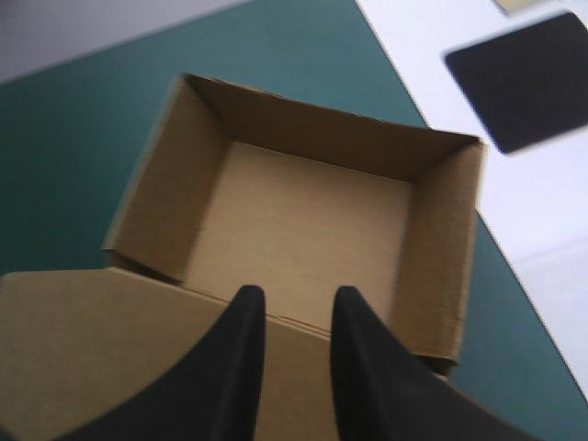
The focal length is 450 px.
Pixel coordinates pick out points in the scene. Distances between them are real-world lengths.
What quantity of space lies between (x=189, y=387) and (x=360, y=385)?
3.0 centimetres

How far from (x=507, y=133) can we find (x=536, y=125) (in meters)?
0.03

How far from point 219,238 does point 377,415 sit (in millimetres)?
401

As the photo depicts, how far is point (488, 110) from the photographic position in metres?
0.50

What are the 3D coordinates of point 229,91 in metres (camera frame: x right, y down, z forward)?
(-0.056, -0.095, 0.400)

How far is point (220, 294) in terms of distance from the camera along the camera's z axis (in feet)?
1.43

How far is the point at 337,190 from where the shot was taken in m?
0.47

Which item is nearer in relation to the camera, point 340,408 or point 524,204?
point 340,408

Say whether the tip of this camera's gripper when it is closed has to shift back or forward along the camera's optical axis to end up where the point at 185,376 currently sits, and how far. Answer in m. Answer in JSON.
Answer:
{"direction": "back", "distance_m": 0.046}

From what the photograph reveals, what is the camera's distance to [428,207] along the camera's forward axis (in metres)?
0.41

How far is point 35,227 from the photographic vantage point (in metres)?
0.50

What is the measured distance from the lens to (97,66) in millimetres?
569

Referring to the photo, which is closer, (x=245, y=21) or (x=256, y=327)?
(x=256, y=327)

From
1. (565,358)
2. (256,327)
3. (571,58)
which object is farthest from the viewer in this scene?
(571,58)

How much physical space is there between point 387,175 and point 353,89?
120 mm

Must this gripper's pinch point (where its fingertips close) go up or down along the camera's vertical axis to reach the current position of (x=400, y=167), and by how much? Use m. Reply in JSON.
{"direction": "up", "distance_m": 0.063}

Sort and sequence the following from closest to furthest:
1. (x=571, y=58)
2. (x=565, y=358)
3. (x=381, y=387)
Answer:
(x=381, y=387)
(x=565, y=358)
(x=571, y=58)

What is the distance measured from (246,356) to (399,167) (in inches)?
14.81

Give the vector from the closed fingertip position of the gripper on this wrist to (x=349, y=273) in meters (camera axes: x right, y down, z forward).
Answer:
(0.053, 0.039, 0.311)

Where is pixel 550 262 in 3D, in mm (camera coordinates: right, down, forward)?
(246, 60, 437)

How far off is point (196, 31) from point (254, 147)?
19.2 cm

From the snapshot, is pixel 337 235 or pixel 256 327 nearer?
pixel 256 327

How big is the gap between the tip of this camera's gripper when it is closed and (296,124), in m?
0.32

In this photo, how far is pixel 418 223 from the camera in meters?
0.42

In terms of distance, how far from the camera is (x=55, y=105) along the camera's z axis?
1.814 ft

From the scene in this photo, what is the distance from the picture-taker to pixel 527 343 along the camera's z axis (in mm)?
407

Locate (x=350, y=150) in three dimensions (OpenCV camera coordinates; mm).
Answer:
(55, -47, 436)
